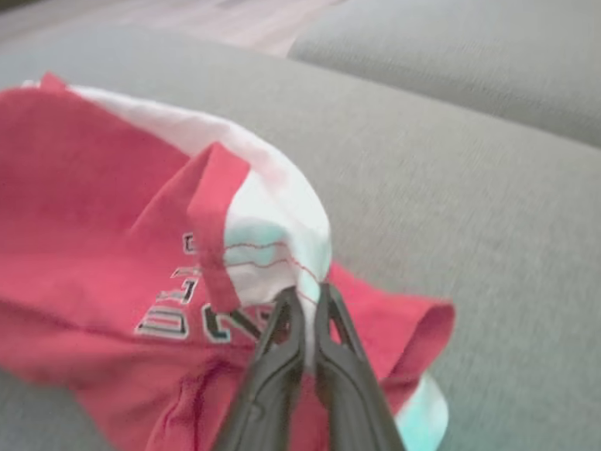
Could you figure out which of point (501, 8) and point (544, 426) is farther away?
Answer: Point (501, 8) is further.
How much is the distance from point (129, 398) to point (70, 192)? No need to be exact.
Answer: I'd say 0.10 m.
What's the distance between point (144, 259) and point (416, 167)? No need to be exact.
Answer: Approximately 0.19 m.
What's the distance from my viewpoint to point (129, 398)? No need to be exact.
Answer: 0.14 m.
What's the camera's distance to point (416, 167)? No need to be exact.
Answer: I'd say 0.27 m.
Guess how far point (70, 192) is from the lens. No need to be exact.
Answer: It's 0.18 m away.
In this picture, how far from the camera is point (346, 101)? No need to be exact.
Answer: Its depth is about 0.35 m.
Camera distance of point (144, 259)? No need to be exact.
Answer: It's roughly 0.16 m from the lens.
